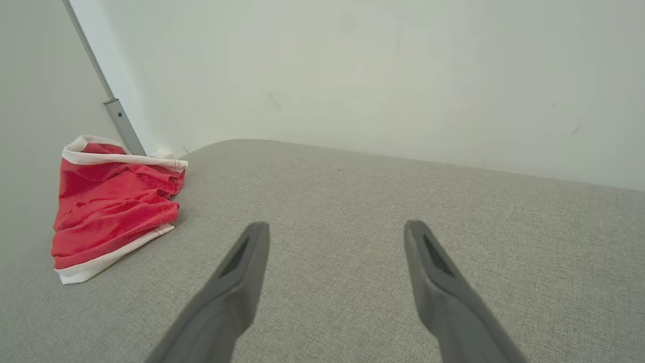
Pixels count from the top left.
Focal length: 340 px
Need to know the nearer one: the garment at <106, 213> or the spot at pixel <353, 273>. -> Of the garment at <106, 213> and the spot at pixel <353, 273>, the lower depth value goes to the spot at pixel <353, 273>.
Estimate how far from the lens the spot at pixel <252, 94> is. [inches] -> The spot at pixel <252, 94> appears at a camera distance of 30.0 inches.
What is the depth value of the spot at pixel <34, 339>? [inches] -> The depth of the spot at pixel <34, 339> is 11.5 inches.
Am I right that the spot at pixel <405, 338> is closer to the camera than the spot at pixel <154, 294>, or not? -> Yes
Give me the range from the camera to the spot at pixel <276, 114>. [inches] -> Measured from the camera, the spot at pixel <276, 114> is 29.3 inches away.
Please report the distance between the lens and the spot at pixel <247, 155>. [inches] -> Relative to the camera, the spot at pixel <247, 155> sits at a depth of 21.1 inches.
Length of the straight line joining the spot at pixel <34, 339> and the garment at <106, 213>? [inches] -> The spot at pixel <34, 339> and the garment at <106, 213> are 5.0 inches apart.
